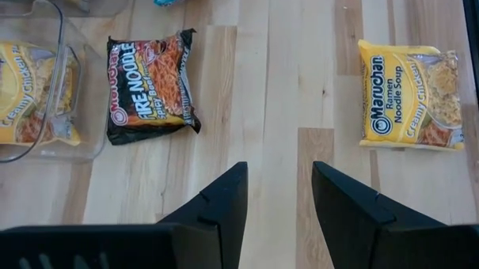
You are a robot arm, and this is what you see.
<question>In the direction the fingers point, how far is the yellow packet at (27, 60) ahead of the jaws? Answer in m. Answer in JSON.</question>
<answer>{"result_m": 0.215}</answer>
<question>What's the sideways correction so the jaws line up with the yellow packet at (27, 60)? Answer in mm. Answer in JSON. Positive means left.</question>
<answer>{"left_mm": 283}</answer>
